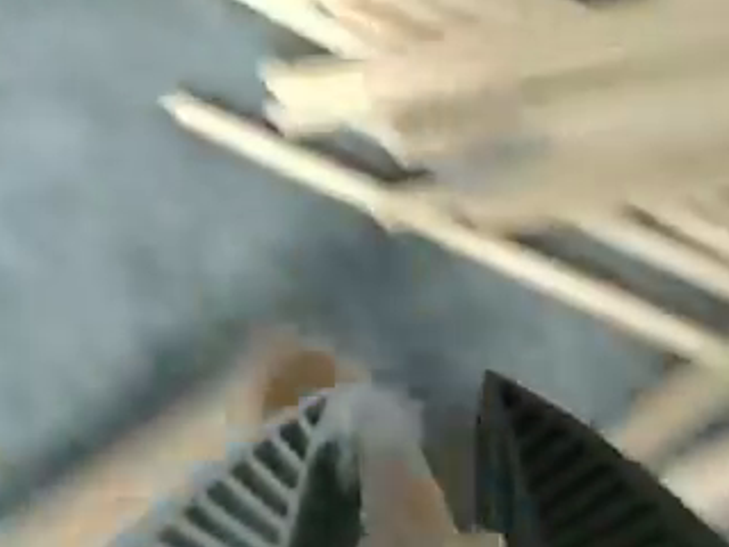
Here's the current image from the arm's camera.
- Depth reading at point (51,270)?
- 207 mm.
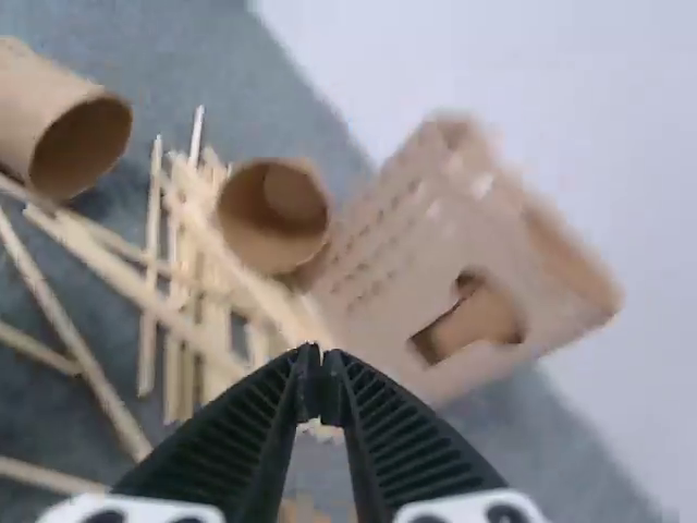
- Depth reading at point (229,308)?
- 308 mm.
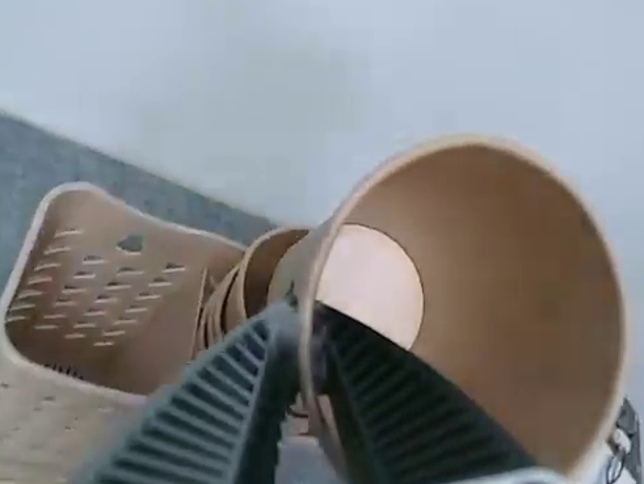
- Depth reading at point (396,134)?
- 441 mm.
